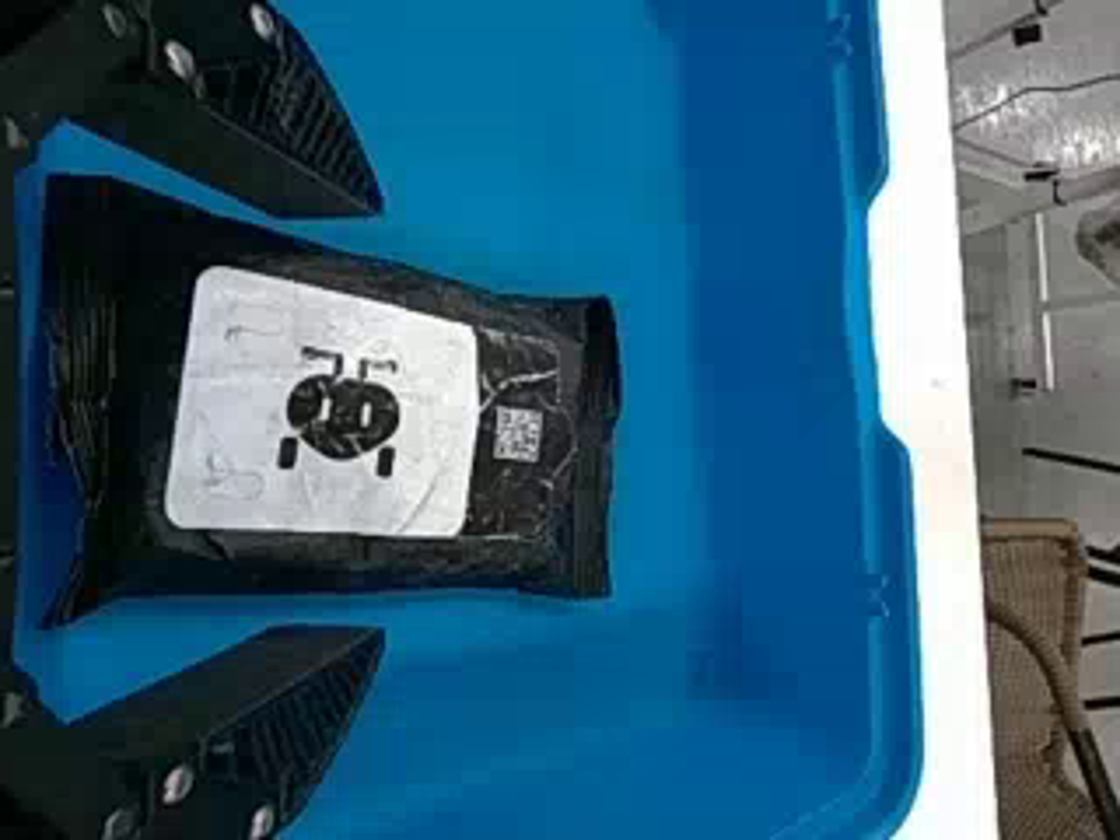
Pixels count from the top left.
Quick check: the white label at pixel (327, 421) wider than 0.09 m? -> no
